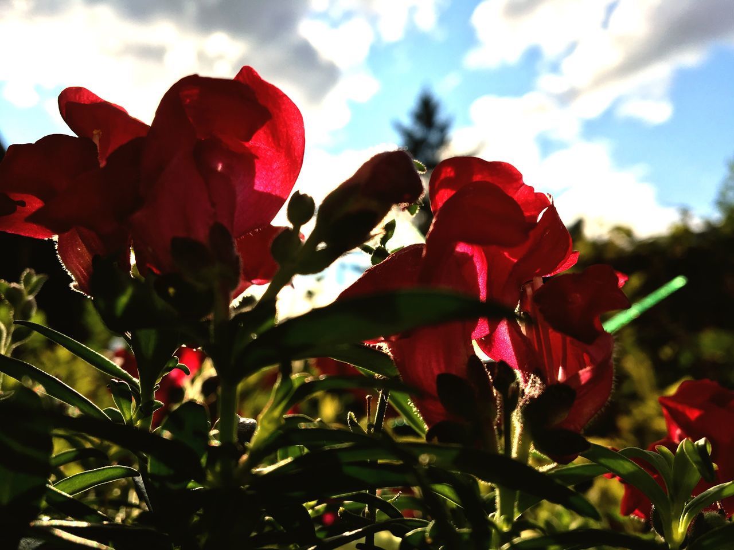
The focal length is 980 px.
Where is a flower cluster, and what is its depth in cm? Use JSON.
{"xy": [506, 274], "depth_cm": 17.8}
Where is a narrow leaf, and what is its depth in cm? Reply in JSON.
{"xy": [362, 322], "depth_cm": 13.6}
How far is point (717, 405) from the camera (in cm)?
21.8
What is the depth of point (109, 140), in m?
0.172
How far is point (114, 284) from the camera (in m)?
0.156
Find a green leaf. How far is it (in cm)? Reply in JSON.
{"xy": [438, 459], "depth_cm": 15.0}
